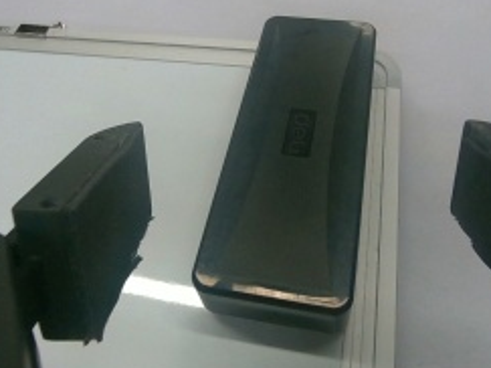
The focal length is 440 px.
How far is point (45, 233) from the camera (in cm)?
6.8
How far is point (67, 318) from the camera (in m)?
0.072
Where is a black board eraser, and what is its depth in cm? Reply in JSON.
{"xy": [275, 269], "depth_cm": 13.6}
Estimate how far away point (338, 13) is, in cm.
25.6
